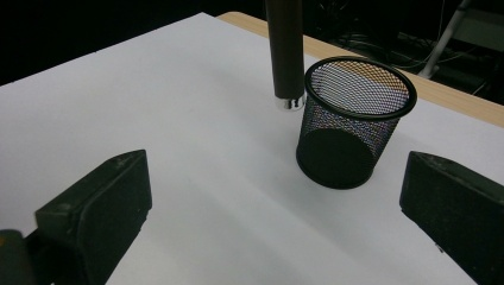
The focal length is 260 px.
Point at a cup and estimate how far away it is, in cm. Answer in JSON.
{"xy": [361, 92], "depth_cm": 25.2}
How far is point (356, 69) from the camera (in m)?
0.244
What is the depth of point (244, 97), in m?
0.360
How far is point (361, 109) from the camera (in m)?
0.260
